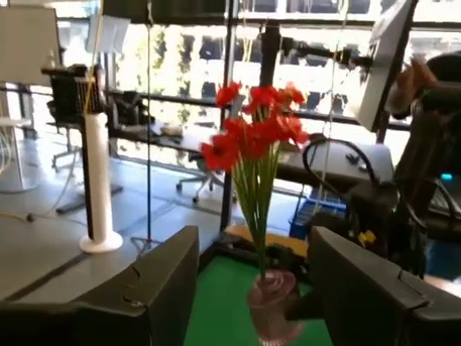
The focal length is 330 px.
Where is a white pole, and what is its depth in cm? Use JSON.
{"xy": [106, 242], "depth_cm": 225.5}
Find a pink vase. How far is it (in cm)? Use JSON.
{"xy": [271, 297], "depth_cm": 36.9}
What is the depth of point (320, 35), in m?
2.964
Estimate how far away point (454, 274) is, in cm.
89.7
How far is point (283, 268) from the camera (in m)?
0.474
